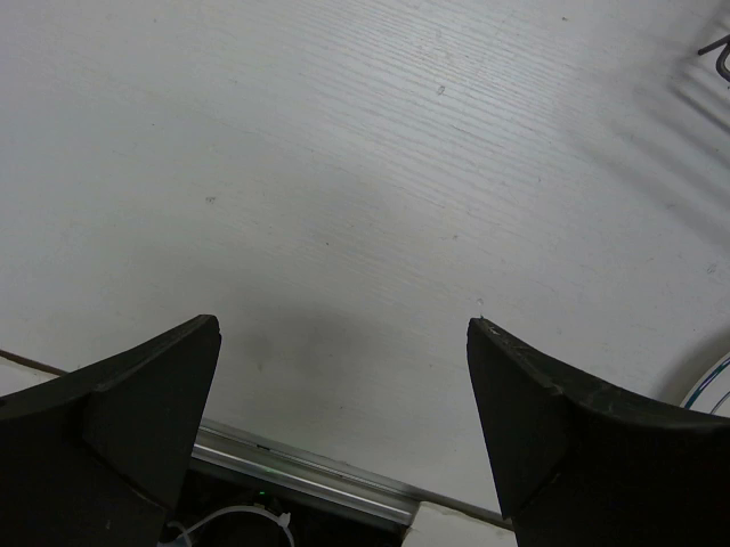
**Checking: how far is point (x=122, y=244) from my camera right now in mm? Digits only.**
264

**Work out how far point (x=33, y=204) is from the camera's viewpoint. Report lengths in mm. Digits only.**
258

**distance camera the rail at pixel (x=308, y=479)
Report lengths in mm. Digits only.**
296

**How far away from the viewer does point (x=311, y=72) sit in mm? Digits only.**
245

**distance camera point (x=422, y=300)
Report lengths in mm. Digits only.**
272

